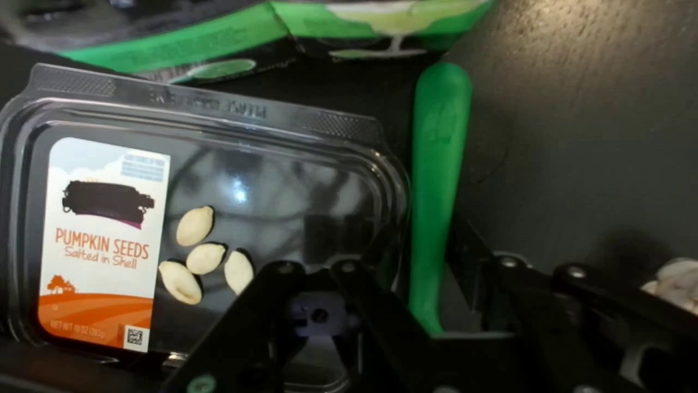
Query: please estimate depth for the spot at [127, 89]
Measure in centimeters. Answer in JSON.
Result: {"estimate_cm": 17.2}
Query: How far off is the green spoon near [439, 147] from whoever took this picture? Measure in centimeters. Answer in JSON.
Result: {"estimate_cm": 16.4}
Query: Report the depth value at the spot at [15, 102]. Measure in centimeters. Answer in JSON.
Result: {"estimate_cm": 17.4}
Query: The spot at [594, 36] — depth? Measure in centimeters. Answer in JSON.
Result: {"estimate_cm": 16.4}
Query: Is it more than 11 centimeters from the camera to the spot at [143, 168]? Answer in JSON.
Result: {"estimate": true}
